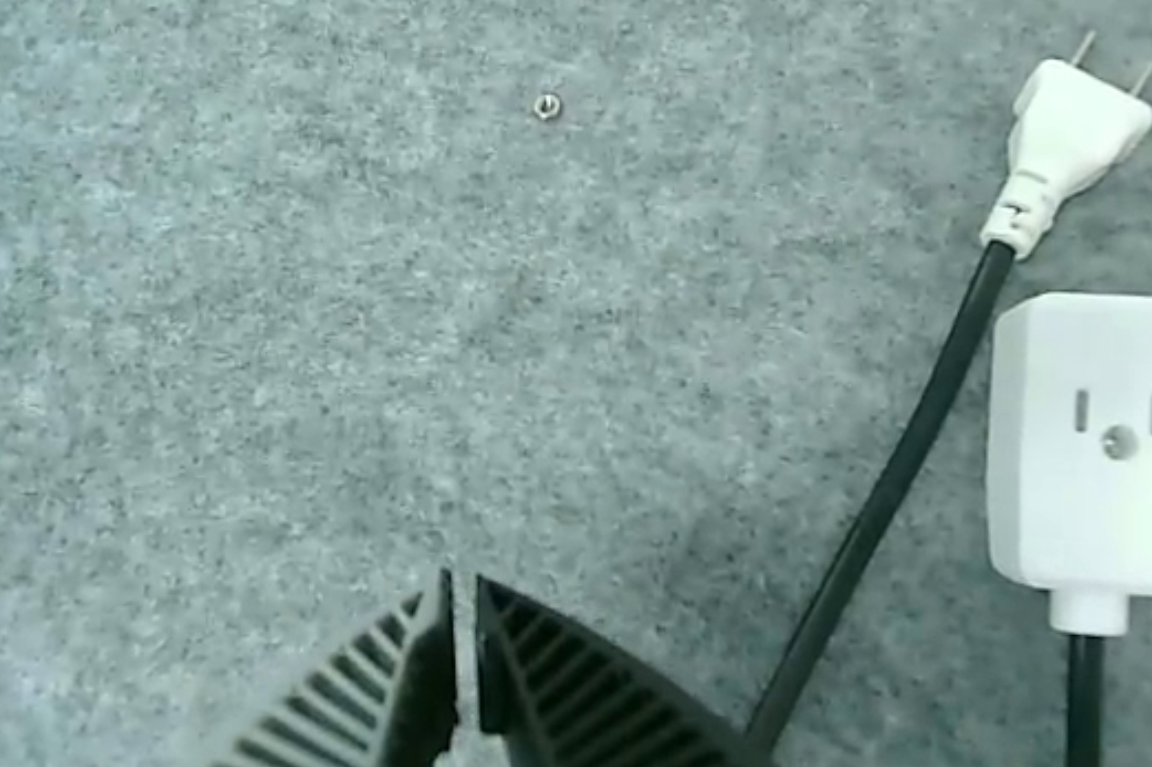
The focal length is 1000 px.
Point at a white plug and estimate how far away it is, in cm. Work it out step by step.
Location: (1102, 376)
Opposite edges: (1089, 632), (1107, 297)
Apparent size = √((1107 − 1089)² + (632 − 297)²) = 335 px
Real size ≈ 5.5 cm
Distance from the camera = focal length × real size ÷ apparent size = 1000 × 5.5 ÷ 335 = 16.4 cm
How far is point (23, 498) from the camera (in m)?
0.193
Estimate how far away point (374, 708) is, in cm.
9.9
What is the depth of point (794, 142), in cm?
20.2
